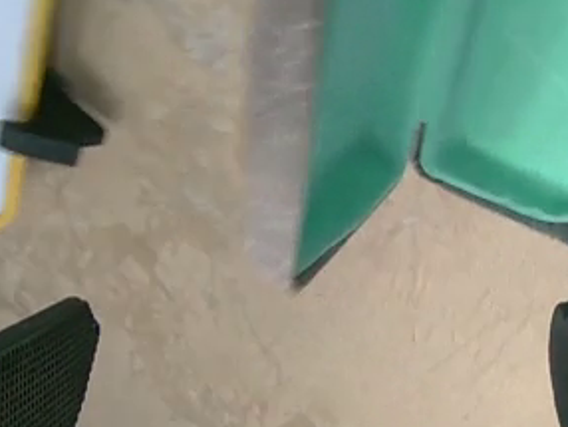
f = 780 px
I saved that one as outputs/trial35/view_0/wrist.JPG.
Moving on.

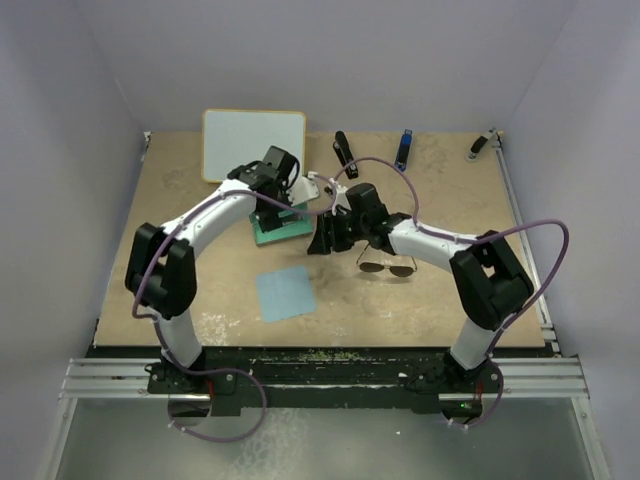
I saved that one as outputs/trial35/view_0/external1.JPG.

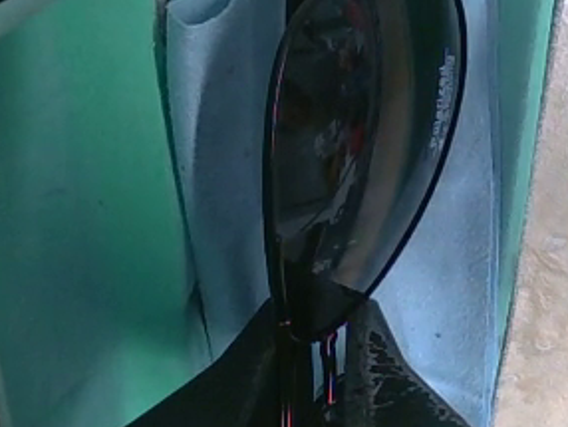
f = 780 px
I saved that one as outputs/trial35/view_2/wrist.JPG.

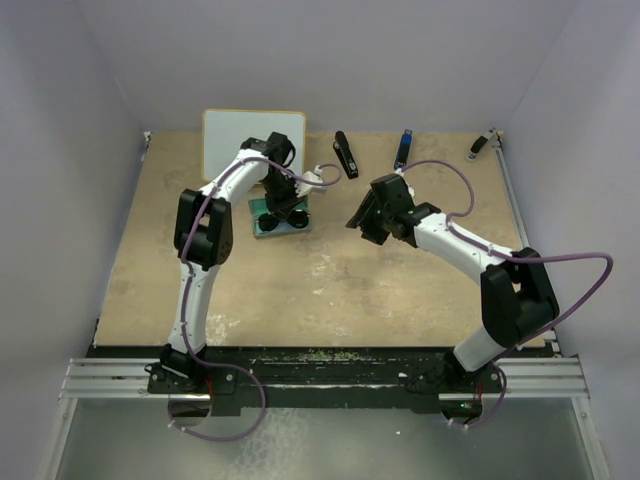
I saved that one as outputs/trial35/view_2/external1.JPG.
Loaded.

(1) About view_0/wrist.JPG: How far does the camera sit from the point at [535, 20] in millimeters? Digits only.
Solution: 204
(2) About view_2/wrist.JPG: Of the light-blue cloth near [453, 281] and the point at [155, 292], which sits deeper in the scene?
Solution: light-blue cloth near [453, 281]
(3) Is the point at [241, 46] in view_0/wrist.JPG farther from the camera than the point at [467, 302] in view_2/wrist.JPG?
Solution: Yes
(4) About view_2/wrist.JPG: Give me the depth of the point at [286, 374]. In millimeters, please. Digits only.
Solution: 128
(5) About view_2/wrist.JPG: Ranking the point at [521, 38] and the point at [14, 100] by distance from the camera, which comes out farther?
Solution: point at [521, 38]
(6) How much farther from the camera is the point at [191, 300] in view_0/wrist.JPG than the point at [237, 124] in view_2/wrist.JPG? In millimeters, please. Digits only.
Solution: 248
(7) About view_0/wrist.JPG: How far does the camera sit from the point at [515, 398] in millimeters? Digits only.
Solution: 294
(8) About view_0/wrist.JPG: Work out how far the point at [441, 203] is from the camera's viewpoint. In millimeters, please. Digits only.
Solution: 260
